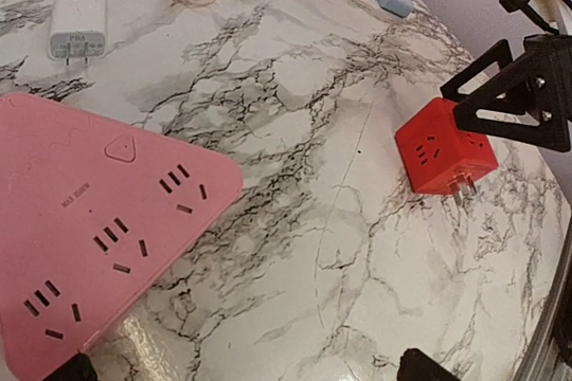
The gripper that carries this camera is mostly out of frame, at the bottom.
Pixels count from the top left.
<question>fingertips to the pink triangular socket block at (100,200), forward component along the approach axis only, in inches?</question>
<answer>2.9 in</answer>
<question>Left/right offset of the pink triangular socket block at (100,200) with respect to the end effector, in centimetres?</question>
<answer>left 6.5 cm</answer>
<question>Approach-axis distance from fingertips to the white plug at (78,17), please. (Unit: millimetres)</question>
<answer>175 mm</answer>
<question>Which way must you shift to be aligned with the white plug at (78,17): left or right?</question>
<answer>left</answer>
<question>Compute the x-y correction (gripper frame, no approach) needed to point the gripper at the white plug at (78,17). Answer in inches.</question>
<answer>left 4.5 in / up 4.3 in</answer>
